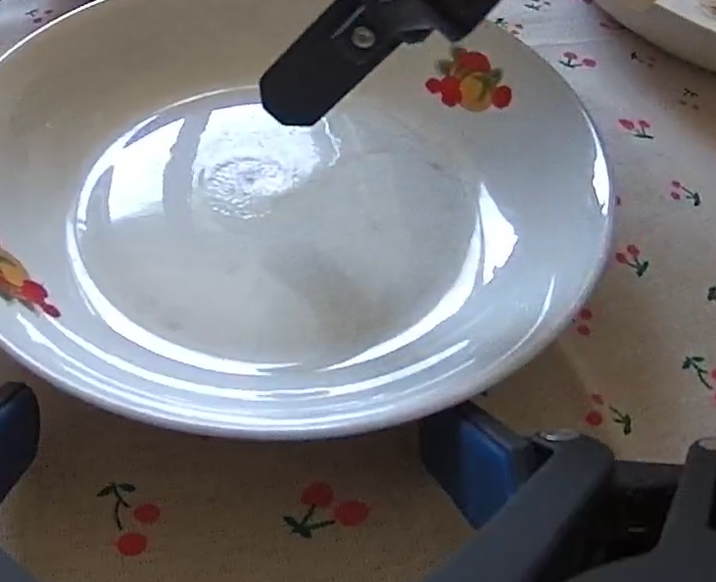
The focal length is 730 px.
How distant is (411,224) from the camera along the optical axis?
198 mm

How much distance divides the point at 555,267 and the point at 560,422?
3.8cm

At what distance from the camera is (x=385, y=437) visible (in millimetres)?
166

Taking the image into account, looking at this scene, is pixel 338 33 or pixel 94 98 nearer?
pixel 338 33

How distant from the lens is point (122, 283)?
0.591 ft

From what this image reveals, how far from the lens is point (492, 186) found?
20.1cm

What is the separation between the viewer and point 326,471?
15.9cm

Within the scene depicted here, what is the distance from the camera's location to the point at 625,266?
8.23 inches

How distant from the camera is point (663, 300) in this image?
0.201 metres

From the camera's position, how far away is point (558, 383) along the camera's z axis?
17.9 cm

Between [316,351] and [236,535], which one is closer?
[236,535]

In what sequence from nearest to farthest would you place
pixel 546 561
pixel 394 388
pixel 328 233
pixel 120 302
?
pixel 546 561 < pixel 394 388 < pixel 120 302 < pixel 328 233

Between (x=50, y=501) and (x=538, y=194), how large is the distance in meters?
0.141

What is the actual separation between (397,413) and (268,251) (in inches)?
3.12

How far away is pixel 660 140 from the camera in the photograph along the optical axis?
252mm

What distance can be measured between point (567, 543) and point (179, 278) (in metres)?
0.130

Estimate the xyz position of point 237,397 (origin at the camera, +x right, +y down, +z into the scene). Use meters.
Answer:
(-0.026, 0.024, 0.158)

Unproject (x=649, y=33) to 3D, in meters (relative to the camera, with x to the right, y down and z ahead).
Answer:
(0.127, -0.104, 0.278)

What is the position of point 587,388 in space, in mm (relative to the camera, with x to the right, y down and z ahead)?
(59, 25, 179)

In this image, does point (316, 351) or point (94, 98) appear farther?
point (94, 98)

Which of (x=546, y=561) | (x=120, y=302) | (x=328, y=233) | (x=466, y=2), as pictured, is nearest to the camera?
(x=546, y=561)

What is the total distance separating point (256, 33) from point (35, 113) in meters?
0.082

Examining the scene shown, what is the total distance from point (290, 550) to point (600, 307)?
0.355 feet
